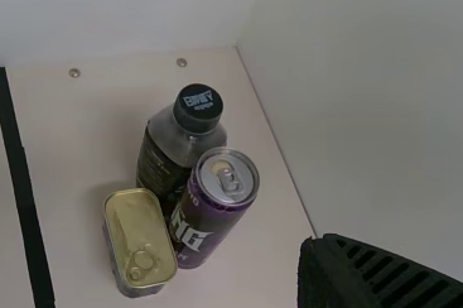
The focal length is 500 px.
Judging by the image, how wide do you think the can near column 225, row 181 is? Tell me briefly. About 51 mm, judging by the image.
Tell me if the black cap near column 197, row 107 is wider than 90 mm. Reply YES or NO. NO.
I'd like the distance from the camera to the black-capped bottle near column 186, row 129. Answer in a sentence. The depth is 420 mm.
